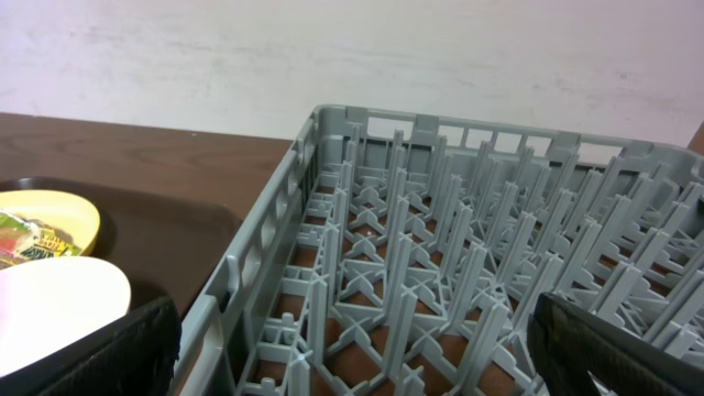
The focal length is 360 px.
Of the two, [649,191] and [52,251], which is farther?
[649,191]

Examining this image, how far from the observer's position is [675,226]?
351 millimetres

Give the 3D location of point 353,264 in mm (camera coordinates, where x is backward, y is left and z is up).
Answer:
(-343, -5, -65)

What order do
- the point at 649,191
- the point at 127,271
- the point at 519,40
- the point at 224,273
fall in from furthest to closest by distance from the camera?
1. the point at 519,40
2. the point at 649,191
3. the point at 127,271
4. the point at 224,273

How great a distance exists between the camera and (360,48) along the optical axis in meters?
0.531

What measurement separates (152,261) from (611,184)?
53.9 cm

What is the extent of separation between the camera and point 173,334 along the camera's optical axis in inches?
3.64

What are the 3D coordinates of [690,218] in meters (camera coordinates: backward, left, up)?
(-0.427, -0.412, -0.027)

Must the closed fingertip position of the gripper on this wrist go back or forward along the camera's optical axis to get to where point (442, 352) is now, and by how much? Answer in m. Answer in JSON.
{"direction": "forward", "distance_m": 0.165}

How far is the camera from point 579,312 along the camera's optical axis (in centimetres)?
8.0

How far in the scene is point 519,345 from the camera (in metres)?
0.278

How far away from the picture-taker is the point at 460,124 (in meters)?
0.479

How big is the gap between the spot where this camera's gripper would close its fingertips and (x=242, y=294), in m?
0.151

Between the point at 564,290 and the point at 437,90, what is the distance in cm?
34.6

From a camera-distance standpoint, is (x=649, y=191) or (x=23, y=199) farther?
(x=649, y=191)

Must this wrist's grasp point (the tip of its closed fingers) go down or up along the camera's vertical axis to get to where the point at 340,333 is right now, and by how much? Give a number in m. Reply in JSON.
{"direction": "down", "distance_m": 0.074}

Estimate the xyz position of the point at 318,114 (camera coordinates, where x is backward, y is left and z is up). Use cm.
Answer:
(-45.5, 3.8, 10.4)

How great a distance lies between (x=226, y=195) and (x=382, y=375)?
0.975 ft

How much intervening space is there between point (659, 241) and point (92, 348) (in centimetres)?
38.5

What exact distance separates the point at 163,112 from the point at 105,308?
424 millimetres

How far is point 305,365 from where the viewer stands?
165 mm

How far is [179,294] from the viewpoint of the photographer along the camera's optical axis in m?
0.305

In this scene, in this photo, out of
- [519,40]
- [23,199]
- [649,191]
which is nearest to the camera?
[23,199]

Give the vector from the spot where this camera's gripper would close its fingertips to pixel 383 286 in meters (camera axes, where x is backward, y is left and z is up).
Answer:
(-0.223, -0.031, -0.045)

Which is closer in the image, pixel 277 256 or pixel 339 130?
pixel 277 256

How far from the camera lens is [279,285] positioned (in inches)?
12.21
